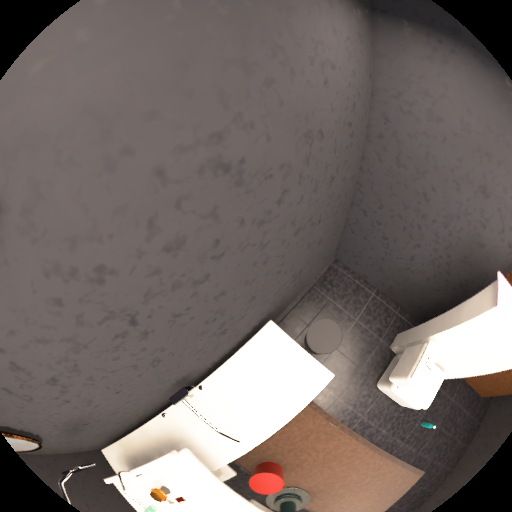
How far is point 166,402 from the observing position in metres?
1.198

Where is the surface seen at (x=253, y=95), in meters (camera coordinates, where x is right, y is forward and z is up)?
(-0.006, 0.349, 0.404)

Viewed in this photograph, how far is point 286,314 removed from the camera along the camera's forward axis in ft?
6.291

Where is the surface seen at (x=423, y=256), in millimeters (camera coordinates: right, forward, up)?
(1445, 1157, -4)

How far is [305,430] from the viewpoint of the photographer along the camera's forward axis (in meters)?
1.245

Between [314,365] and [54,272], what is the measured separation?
1502 millimetres

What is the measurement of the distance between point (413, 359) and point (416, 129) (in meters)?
1.591

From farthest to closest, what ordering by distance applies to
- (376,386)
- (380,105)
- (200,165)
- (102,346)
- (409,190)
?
(376,386), (409,190), (380,105), (102,346), (200,165)

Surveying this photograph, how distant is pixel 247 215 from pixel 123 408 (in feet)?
4.792

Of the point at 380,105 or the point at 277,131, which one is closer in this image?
the point at 277,131

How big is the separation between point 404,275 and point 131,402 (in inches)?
99.93

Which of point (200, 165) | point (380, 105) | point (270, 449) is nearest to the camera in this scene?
point (200, 165)

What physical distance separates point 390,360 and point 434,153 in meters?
2.000

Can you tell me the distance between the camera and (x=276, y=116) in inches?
17.32

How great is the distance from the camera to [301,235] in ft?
3.513

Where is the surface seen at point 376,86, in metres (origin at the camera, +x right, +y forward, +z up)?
(0.729, 0.622, 1.025)

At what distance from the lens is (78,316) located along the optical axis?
32.4cm

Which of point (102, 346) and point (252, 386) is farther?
point (252, 386)

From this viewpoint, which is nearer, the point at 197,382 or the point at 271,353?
the point at 271,353

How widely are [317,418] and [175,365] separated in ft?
5.002

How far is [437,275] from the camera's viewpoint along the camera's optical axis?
1.102 meters

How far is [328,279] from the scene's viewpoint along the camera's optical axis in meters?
2.128

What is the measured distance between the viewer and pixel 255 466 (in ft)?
3.440
